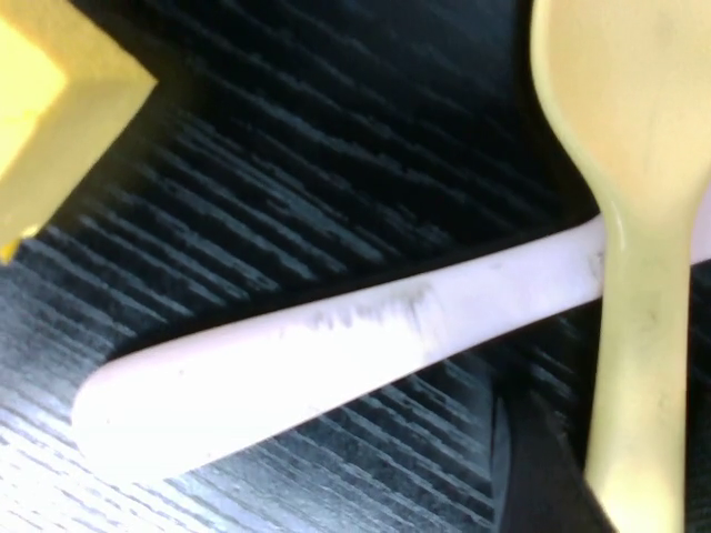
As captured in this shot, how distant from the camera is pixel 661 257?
0.112 m

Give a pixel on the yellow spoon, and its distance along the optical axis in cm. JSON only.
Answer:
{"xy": [633, 289], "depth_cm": 11.3}

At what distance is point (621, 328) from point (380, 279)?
4.1cm

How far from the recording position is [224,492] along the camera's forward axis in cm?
12.4

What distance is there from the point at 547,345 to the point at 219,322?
2.30 inches

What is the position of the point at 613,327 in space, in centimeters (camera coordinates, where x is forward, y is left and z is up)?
(11.4, -4.4, -0.8)

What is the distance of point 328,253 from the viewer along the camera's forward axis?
0.382ft

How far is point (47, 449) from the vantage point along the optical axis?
0.403ft

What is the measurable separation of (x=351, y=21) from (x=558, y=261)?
0.053 metres

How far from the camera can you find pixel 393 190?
0.376ft

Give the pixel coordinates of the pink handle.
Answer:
(312, 355)

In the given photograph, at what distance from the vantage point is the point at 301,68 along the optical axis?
11.1 centimetres

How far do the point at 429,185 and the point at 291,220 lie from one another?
24mm

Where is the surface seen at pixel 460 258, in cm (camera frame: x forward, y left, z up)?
(11.7, -1.9, 0.3)

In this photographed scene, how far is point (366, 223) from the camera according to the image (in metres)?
0.116

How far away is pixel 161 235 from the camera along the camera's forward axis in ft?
0.379
